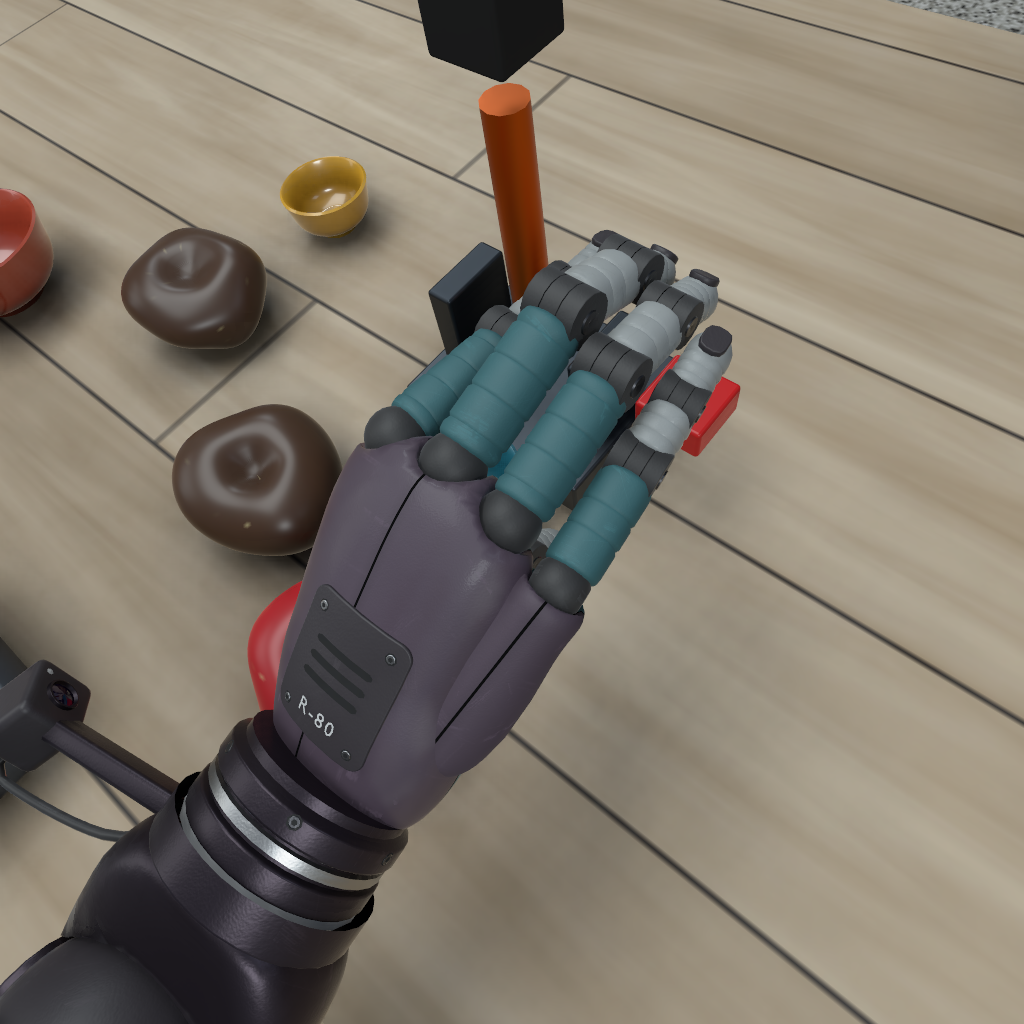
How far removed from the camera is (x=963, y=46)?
21.75 inches

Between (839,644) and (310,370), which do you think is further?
(310,370)

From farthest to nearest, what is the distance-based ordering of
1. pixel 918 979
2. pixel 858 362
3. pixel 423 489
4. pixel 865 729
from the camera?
1. pixel 858 362
2. pixel 865 729
3. pixel 918 979
4. pixel 423 489

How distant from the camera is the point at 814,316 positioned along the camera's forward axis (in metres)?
0.45

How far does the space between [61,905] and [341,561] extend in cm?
27.1

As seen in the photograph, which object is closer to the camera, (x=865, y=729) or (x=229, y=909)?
(x=229, y=909)

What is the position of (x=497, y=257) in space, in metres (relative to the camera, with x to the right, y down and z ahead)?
(-0.008, -0.133, 0.397)

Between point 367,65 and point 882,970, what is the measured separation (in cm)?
69.9

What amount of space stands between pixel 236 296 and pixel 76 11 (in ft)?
1.71

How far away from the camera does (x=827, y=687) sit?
0.35 m

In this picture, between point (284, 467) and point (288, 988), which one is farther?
point (284, 467)

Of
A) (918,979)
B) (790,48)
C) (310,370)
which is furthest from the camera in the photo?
(790,48)

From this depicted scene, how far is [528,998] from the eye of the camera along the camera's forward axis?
0.30m

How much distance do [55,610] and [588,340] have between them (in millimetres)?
366

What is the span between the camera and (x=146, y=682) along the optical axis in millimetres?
389

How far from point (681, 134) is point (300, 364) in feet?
1.04

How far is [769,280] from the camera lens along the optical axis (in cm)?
46.8

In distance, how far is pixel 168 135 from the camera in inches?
24.49

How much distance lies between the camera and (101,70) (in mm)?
684

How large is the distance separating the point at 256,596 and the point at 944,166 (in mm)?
506

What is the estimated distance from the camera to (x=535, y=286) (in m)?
0.19

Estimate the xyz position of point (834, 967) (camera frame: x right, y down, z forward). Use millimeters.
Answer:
(125, 177, 295)

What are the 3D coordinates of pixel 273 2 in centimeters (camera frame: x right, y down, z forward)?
(-22.1, -47.3, 70.5)
